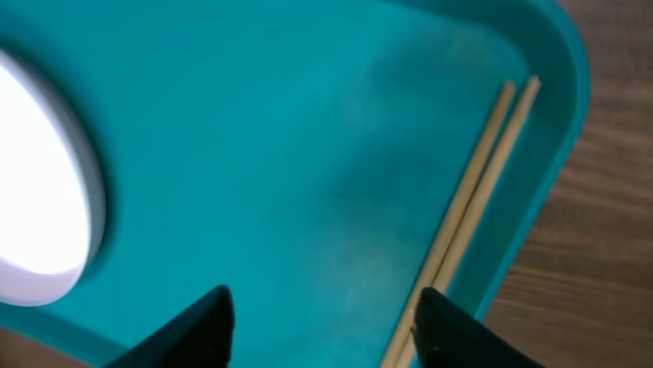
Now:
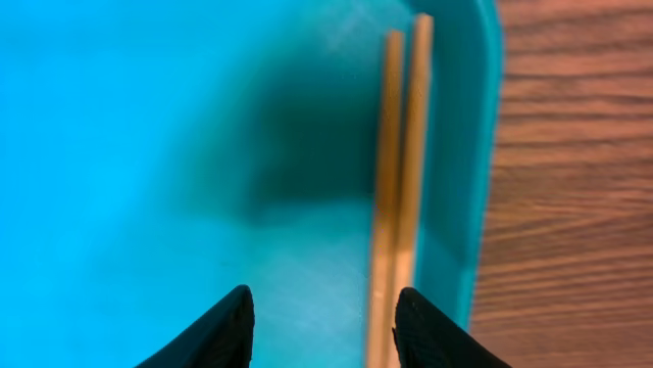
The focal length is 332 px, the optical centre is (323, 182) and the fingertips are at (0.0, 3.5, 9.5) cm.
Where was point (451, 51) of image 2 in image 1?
[546, 109]
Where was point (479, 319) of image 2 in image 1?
[500, 302]
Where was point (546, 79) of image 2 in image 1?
[613, 139]
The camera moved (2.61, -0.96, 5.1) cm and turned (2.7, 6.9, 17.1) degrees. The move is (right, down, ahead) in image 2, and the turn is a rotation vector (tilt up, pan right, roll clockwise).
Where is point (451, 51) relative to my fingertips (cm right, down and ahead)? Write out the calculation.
Match in image 1: (546, 109)
Lens distortion: small
Without the rotation = (546, 109) rotated by (-2.7, -6.9, -17.1) degrees = (464, 77)
Disparity in y = 77 - 51 = 26 px
Pixels from centre = 77 - 182 = -105 px
Depth = (focal length · move down - pixels from centre · move ahead) / disparity = (332 · (-0.96) - (-105) · 5.1) / 26 = (-318.72 - (-535.5)) / 26 = 216.78 / 26 = 8.3 cm
Right of the camera = (x - centre x) · depth / focal length = (451 - 323) · 8.3 / 332 = 3.2 cm
Down from the camera = (y - centre y) · depth / focal length = (51 - 182) · 8.3 / 332 = -3.3 cm
Offset = (right, down, depth) - fingertips = (3.2, -3.3, 8.3) - (0.0, 3.5, 9.5) = (3.2, -6.8, -1.2) cm
Between the fingers? no
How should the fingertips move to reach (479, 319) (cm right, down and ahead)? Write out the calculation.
Match in image 1: (500, 302)
Lens distortion: small
Without the rotation = (500, 302) rotated by (-2.7, -6.9, -17.1) degrees = (482, 263)
Disparity in y = 263 - 319 = -56 px
Pixels from centre = 263 - 182 = 81 px
Depth = (focal length · move down - pixels from centre · move ahead) / disparity = (332 · (-0.96) - 81 · 5.1) / (-56) = (-318.72 - 413.1) / (-56) = -731.82 / (-56) = 13.1 cm
Right of the camera = (x - centre x) · depth / focal length = (479 - 323) · 13.1 / 332 = 6.2 cm
Down from the camera = (y - centre y) · depth / focal length = (319 - 182) · 13.1 / 332 = 5.4 cm
Offset = (right, down, depth) - fingertips = (6.2, 5.4, 13.1) - (0.0, 3.5, 9.5) = (6.2, 1.9, 3.6) cm
Between the fingers? no
